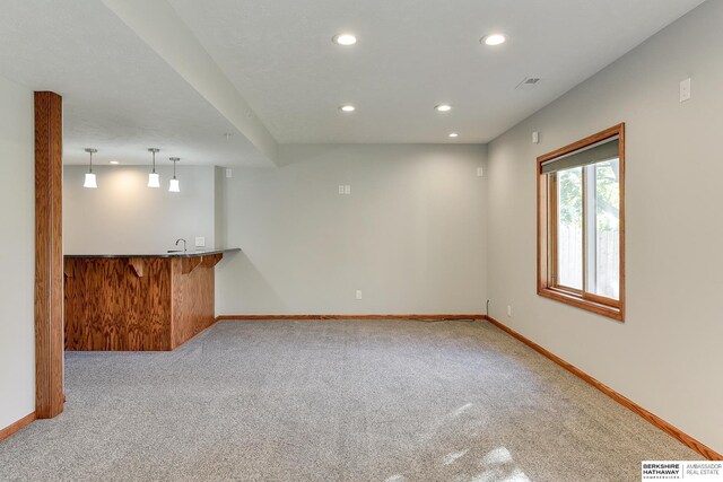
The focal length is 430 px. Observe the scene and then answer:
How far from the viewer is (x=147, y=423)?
2812 mm

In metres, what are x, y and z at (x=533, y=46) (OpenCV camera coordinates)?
(1.21, -1.37, 3.04)

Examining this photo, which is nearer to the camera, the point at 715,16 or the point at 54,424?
the point at 715,16

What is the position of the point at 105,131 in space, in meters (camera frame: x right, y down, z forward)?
(-2.41, -1.03, 4.08)

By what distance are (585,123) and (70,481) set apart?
429cm

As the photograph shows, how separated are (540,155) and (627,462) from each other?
3.09m

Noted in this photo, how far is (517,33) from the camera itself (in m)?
2.84

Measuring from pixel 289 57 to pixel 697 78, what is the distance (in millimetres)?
2599

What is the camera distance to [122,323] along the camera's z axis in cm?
463

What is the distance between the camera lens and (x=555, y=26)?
2.75 metres

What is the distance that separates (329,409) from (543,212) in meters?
3.00

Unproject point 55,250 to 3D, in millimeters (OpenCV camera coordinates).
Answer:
(-2100, 62, 2973)

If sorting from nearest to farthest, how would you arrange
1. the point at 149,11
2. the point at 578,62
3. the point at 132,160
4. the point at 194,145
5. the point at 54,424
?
the point at 149,11 → the point at 54,424 → the point at 578,62 → the point at 194,145 → the point at 132,160

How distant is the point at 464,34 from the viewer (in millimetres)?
2852

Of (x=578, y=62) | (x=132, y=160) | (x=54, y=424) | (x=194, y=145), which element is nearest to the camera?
(x=54, y=424)

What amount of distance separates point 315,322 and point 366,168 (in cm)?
233

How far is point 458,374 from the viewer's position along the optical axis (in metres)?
3.82

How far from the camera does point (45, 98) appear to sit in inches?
115

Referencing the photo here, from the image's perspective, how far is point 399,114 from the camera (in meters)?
4.73

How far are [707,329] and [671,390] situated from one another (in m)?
0.50

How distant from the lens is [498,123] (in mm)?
5125

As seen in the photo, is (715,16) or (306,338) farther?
(306,338)

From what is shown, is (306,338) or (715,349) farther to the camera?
(306,338)
